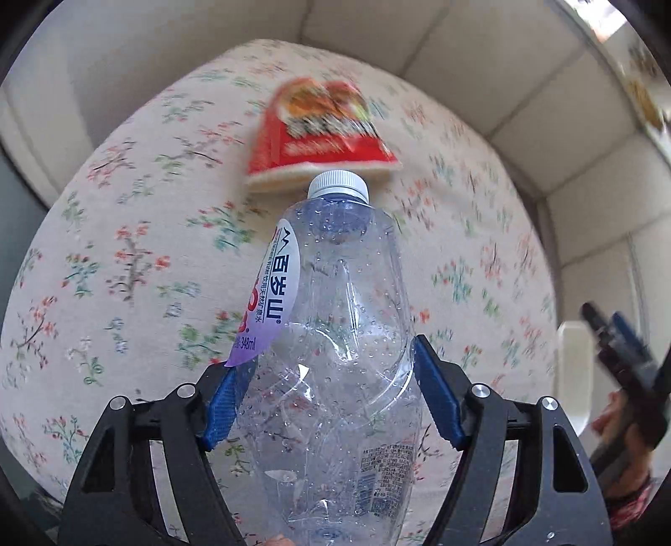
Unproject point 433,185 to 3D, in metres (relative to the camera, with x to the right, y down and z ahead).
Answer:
(0.106, -0.096, 0.253)

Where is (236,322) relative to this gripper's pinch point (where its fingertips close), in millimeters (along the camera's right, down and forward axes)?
(-62, -4, 23)

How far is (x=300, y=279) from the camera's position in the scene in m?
0.09

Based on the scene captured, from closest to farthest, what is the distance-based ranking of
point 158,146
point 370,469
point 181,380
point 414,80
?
point 370,469
point 181,380
point 158,146
point 414,80

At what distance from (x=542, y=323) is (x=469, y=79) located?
2.688ft

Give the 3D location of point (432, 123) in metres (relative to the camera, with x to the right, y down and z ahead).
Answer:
(0.133, -0.207, 0.293)

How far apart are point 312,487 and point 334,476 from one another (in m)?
0.01

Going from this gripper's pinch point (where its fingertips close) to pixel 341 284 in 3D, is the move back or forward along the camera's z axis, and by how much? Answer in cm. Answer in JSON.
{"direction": "back", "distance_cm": 3.9}

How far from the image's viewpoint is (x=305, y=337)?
83 millimetres

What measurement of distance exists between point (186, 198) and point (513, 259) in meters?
0.36

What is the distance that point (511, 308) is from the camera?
241mm

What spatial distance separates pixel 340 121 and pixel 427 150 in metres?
0.14

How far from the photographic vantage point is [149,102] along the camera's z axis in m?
0.18

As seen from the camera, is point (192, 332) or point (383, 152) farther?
point (383, 152)

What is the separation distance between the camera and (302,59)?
26.8 cm

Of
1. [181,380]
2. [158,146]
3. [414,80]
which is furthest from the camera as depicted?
[414,80]

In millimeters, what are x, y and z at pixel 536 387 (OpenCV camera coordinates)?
(248, 139, 222)

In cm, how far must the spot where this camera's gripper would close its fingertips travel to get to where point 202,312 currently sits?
8.7

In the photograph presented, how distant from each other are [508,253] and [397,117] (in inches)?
8.49

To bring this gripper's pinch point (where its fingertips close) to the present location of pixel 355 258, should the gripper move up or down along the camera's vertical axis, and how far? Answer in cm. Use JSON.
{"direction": "up", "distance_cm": 4.1}

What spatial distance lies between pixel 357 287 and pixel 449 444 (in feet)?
0.60

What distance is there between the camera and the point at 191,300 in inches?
5.81

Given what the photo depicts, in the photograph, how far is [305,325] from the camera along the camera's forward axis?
85 mm

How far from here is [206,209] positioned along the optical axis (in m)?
0.17

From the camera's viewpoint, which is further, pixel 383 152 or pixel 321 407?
pixel 383 152

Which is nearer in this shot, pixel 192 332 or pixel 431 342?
pixel 192 332

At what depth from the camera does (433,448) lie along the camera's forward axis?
0.16m
